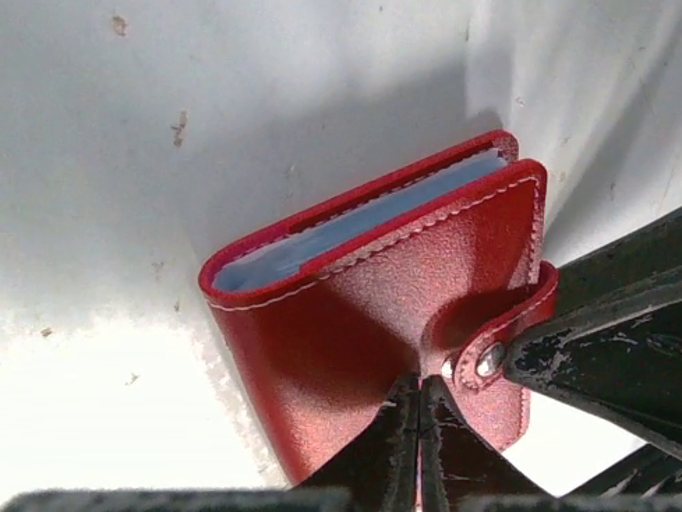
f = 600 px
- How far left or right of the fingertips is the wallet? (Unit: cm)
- left by 0.7 centimetres
